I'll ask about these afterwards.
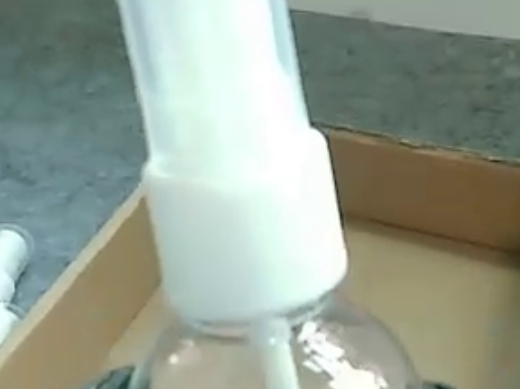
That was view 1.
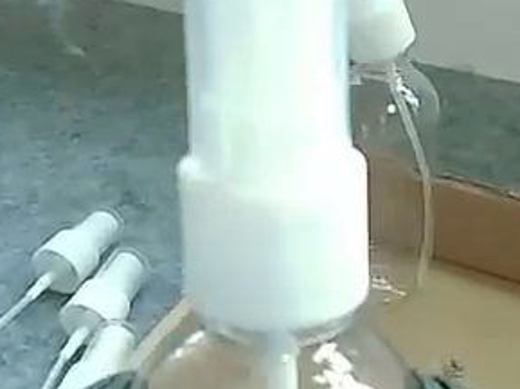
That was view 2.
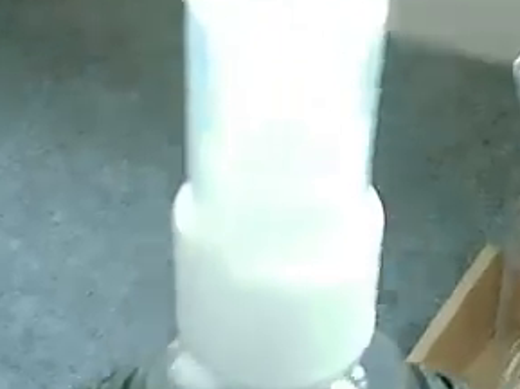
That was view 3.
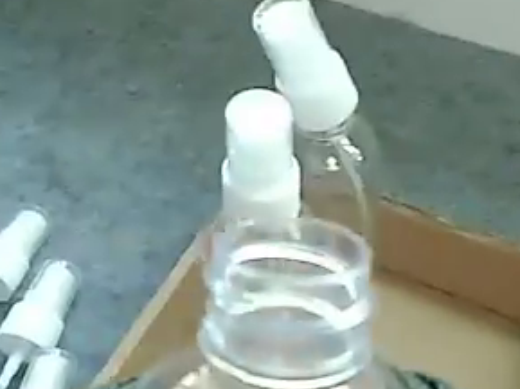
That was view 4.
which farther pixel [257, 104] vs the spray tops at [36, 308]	spray tops at [36, 308]
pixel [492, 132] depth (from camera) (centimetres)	40
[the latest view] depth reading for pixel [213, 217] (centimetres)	37
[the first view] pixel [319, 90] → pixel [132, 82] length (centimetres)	10
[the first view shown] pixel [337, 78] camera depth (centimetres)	42
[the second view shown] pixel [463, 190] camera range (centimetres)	32
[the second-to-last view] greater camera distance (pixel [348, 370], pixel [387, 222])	pixel [387, 222]
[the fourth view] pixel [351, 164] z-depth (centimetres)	27
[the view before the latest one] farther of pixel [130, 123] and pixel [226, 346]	pixel [130, 123]
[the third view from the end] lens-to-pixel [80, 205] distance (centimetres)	39
